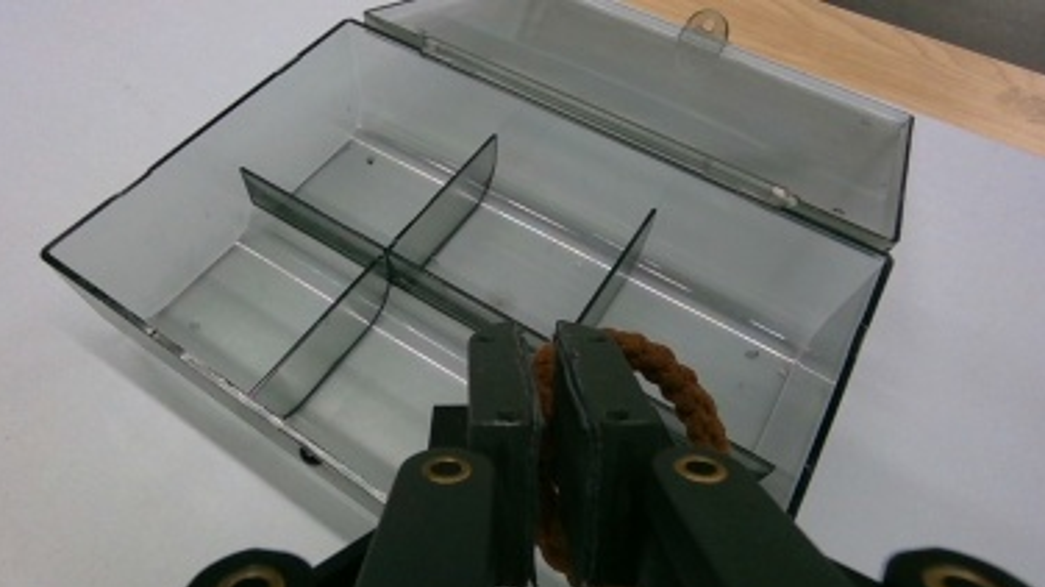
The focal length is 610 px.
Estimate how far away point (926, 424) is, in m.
0.177
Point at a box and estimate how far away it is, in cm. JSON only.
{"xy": [529, 162], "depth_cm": 20.4}
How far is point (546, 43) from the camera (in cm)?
25.9
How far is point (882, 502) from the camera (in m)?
0.165
